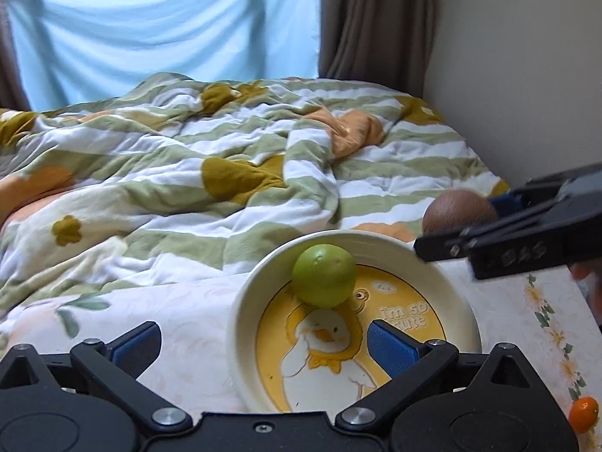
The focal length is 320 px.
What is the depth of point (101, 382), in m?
0.070
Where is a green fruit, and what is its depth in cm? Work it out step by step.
Pixel: (324, 273)
Edges: (293, 269), (355, 282)
Apparent size = sqrt((355 - 293)^2 + (282 - 269)^2) = 63 px
True size: about 4.8 cm
Distance = focal length * true size / apparent size = 320 * 4.8 / 63 = 24.4 cm
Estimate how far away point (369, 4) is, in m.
0.889
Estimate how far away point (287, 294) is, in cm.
26.4
